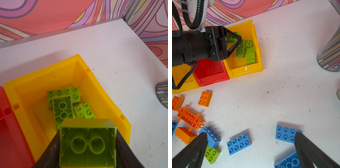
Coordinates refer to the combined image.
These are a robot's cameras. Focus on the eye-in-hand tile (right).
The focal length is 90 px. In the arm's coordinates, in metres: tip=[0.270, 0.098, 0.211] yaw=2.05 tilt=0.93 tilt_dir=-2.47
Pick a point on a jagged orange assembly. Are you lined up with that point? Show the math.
Jagged orange assembly: at (189, 117)
Going straight down, the gripper lands at: (266, 132)
Offset right in the picture ≈ -0.258 m
Offset up in the picture ≈ 0.045 m
Picture right, in the arm's axes = (cos(yaw), sin(yaw)) = (cos(2.05), sin(2.05)) = (-0.461, 0.887)
Picture up, in the arm's axes = (-sin(yaw), cos(yaw)) = (-0.887, -0.461)
Move = offset right · picture right + offset up · picture up = -0.258 · (-0.461, 0.887) + 0.045 · (-0.887, -0.461) = (0.079, -0.250) m
Target = tip + move = (0.270, 0.098) + (0.079, -0.250) = (0.349, -0.152) m
Distance to move = √(0.079² + (-0.250)²) = 0.262 m
Lined up (within 0.02 m)? 0.262 ≥ 0.02, so no
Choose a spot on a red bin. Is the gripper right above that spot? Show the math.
Red bin: at (210, 78)
Going straight down, the gripper lands at: (266, 132)
Offset right in the picture ≈ -0.181 m
Offset up in the picture ≈ 0.165 m
Picture right, in the arm's axes = (cos(yaw), sin(yaw)) = (cos(2.05), sin(2.05)) = (-0.461, 0.887)
Picture up, in the arm's axes = (-sin(yaw), cos(yaw)) = (-0.887, -0.461)
Move = offset right · picture right + offset up · picture up = -0.181 · (-0.461, 0.887) + 0.165 · (-0.887, -0.461) = (-0.063, -0.237) m
Target = tip + move = (0.270, 0.098) + (-0.063, -0.237) = (0.207, -0.139) m
Distance to move = √((-0.063)² + (-0.237)²) = 0.245 m
Lined up (within 0.02 m)? 0.245 ≥ 0.02, so no
